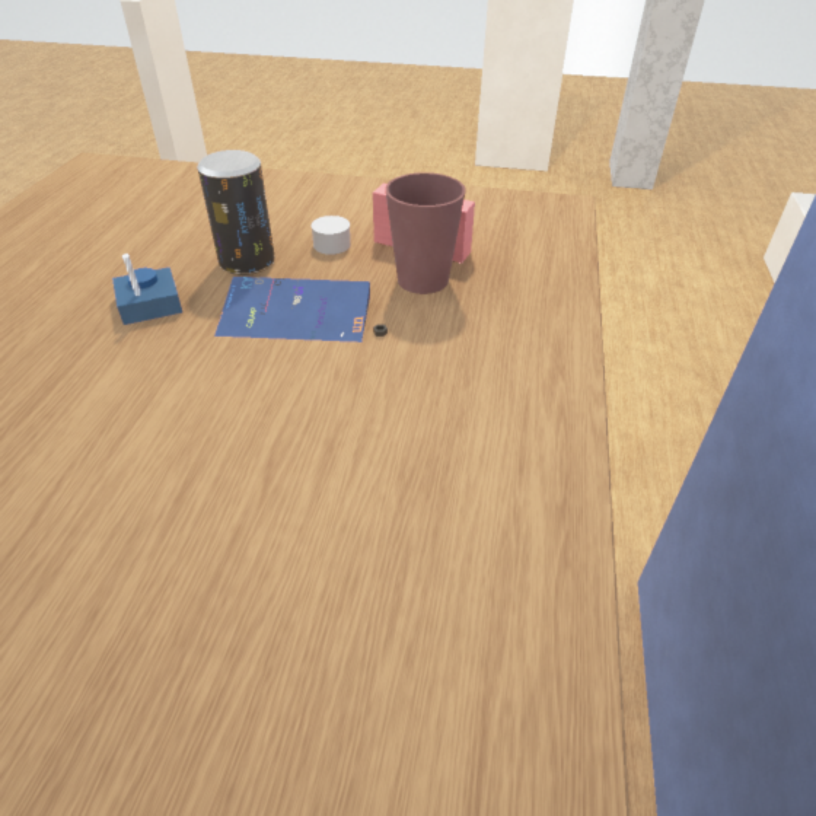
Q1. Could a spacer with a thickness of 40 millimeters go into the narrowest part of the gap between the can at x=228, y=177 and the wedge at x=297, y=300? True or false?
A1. False.

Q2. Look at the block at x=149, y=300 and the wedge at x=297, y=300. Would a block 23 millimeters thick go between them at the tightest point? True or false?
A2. True.

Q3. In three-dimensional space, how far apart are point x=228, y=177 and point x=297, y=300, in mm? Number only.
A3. 143

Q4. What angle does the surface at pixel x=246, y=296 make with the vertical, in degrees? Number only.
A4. 78

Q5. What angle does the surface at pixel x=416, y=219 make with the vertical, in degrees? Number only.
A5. 7

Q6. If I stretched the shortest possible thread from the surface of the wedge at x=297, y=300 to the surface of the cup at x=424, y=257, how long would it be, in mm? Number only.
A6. 36

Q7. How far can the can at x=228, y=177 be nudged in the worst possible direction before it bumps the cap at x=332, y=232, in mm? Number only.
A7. 50

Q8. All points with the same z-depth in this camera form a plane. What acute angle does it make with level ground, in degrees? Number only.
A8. 47

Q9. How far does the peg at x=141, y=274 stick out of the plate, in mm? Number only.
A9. 8

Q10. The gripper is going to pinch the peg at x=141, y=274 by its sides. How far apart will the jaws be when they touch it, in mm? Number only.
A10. 30

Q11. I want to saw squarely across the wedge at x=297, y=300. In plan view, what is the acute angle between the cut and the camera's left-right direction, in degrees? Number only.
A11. 87

